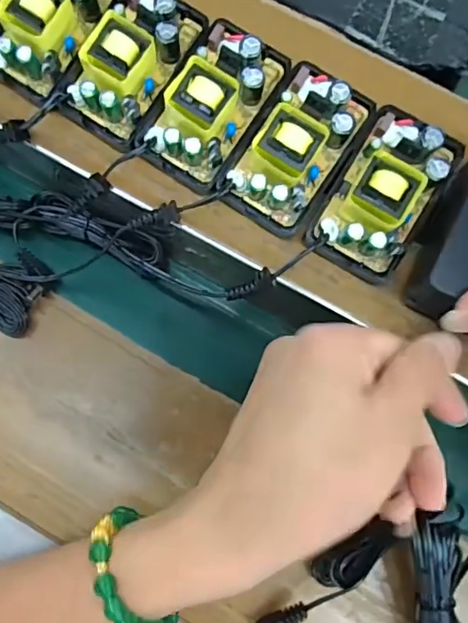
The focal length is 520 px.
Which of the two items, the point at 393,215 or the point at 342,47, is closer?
the point at 393,215

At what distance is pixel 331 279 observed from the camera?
0.800 ft

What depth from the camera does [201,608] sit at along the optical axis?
24.6 centimetres

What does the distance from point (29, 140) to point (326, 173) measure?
13.9 centimetres

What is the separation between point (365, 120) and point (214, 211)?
0.259 feet

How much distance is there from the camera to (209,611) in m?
0.246

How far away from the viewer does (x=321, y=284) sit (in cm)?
24.3

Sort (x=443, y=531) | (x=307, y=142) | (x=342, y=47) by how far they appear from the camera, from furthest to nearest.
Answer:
1. (x=342, y=47)
2. (x=443, y=531)
3. (x=307, y=142)

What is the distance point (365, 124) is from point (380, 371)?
11.3 cm

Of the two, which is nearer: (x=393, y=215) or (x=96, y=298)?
(x=393, y=215)

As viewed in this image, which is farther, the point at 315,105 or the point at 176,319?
the point at 176,319

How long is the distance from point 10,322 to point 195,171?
125 millimetres

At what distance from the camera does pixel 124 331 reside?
291 mm

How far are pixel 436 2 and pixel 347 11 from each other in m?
0.050

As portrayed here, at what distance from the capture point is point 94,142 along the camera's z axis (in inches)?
9.56

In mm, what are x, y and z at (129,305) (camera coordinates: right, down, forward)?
(-60, -3, 286)

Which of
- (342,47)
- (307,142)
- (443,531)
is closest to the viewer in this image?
(307,142)

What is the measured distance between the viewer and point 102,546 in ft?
0.589

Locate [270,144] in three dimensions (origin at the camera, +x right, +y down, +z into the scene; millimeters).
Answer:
(14, -71, 224)

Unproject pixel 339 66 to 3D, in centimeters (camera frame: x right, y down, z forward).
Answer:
(5.2, -12.3, 26.9)

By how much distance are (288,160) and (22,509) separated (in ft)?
0.679

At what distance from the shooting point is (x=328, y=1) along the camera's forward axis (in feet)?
0.958

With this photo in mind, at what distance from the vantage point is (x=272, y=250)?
24.3 cm
